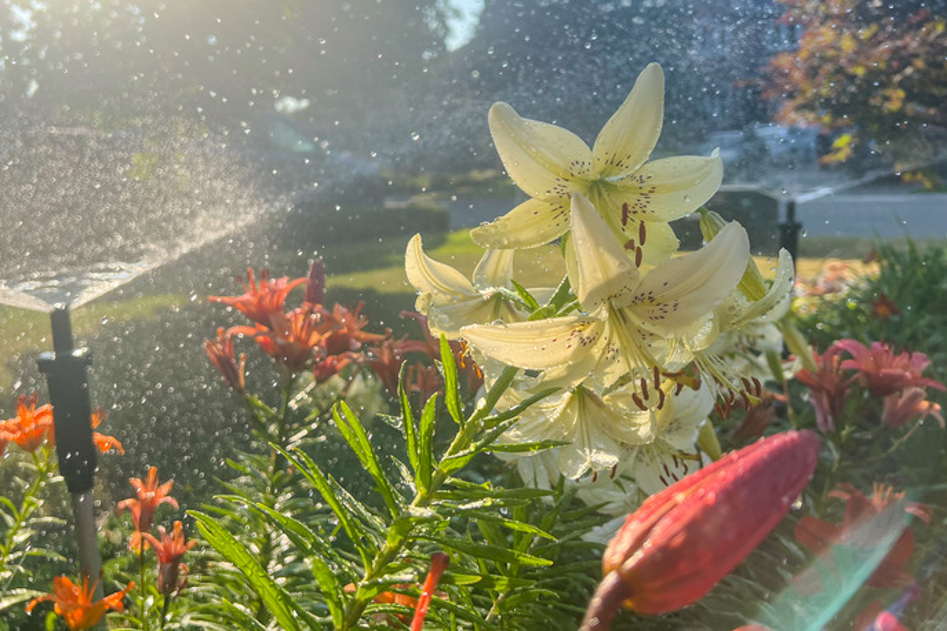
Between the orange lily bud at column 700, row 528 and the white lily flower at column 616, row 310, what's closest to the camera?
The orange lily bud is closest.
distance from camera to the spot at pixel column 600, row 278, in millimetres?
That's 419 millimetres.
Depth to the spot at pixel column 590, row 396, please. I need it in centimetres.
Its depth is about 52.5 centimetres.
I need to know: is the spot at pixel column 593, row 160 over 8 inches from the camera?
Yes.
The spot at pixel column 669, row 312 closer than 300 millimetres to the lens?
No.
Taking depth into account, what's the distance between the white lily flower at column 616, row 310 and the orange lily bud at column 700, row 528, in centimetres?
Straight line: 14.1 centimetres.
